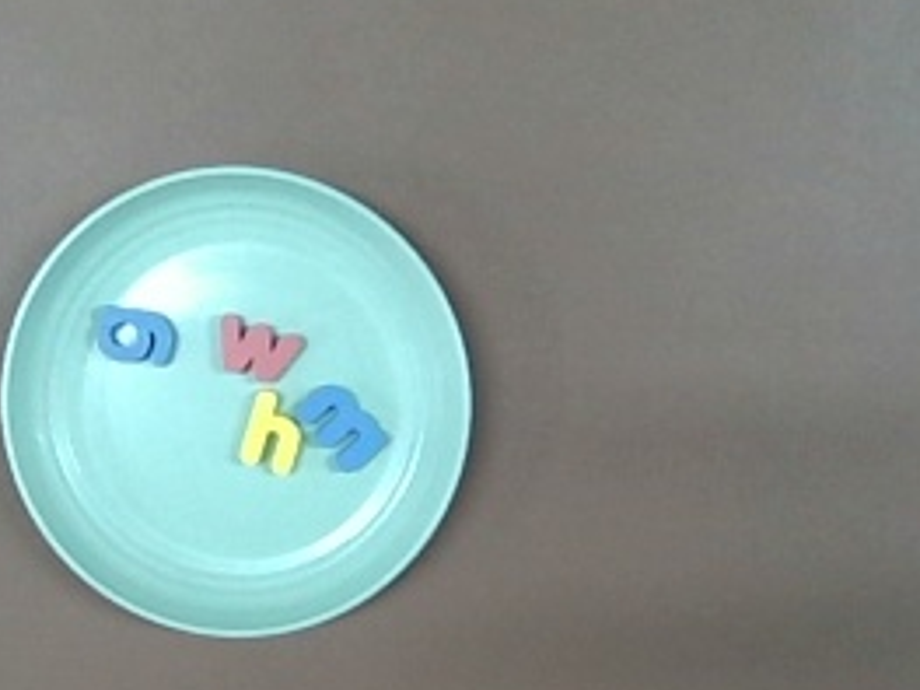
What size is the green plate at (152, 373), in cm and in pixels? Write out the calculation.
Real size: about 19.9 cm
Opposite edges: (1, 402), (470, 402)
Size in the image = 470 - 1 = 469 px
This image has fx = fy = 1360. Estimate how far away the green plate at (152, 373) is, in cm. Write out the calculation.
Distance = focal length * real size / size in the image = 1360 * 19.9 / 469 = 57.7 cm
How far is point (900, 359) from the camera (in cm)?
60.3
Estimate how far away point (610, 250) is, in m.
0.59
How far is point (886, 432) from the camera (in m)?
0.61
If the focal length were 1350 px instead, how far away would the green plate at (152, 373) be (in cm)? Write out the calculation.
Distance = focal length * real size / size in the image = 1350 * 19.9 / 469 = 57.3 cm
